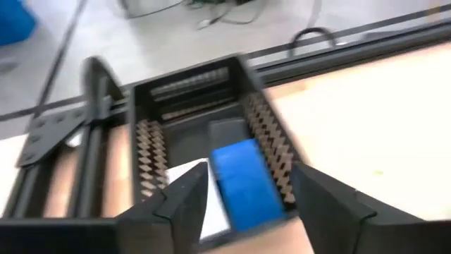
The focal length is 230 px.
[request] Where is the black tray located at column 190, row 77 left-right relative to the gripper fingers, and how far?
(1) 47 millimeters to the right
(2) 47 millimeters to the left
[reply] (2) 47 millimeters to the left
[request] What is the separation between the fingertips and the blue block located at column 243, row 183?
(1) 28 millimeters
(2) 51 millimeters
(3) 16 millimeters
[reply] (2) 51 millimeters
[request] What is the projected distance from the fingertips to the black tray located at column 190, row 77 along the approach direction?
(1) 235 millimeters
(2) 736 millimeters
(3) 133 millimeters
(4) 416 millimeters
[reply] (3) 133 millimeters
